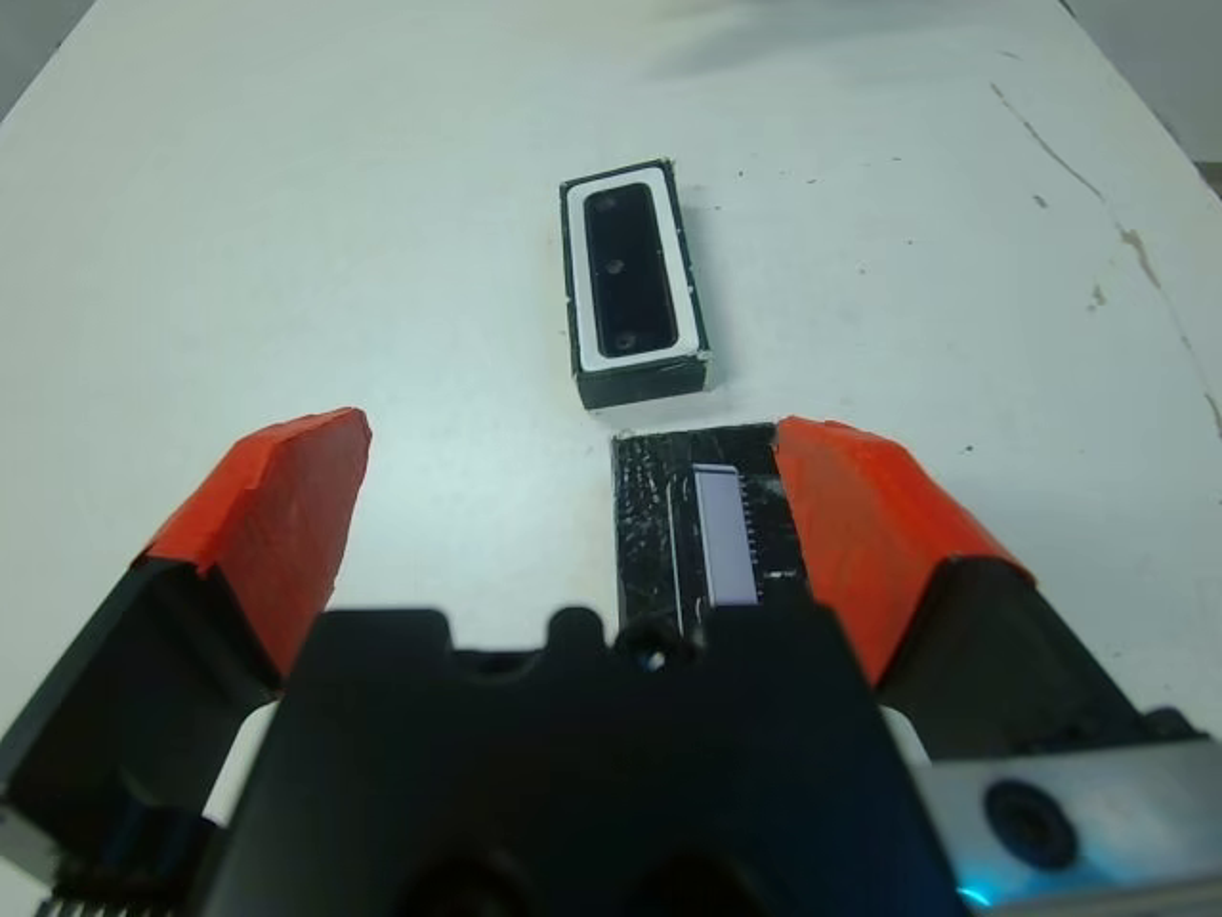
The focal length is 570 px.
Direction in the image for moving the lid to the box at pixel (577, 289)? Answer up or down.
Up.
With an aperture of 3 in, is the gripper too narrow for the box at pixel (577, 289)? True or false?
False.
